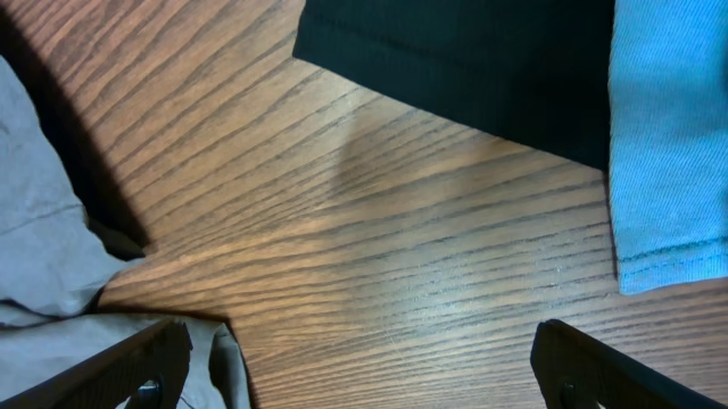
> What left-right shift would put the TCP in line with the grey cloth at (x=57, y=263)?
left: 18.4 cm
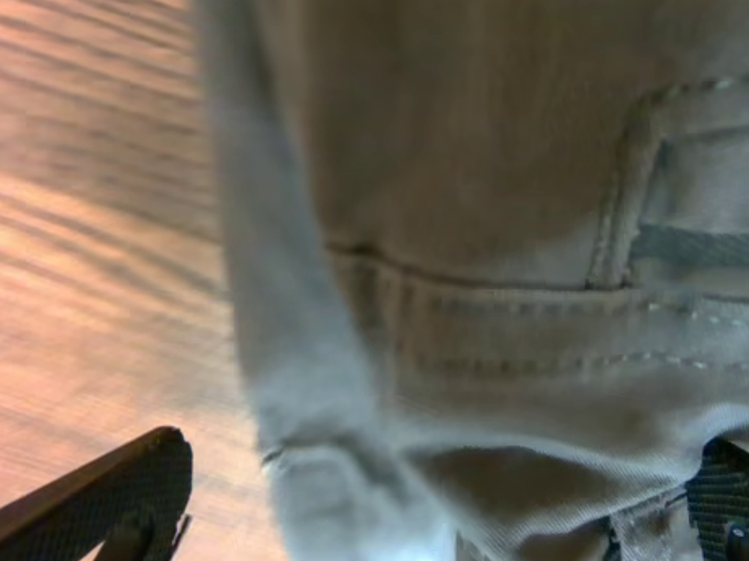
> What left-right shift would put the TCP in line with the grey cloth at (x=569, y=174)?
right: 2.2 cm
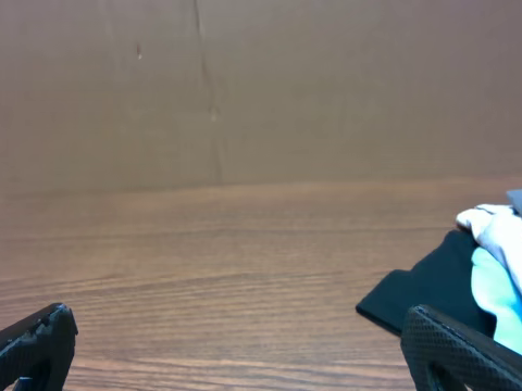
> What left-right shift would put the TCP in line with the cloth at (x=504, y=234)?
right: 26.0 cm
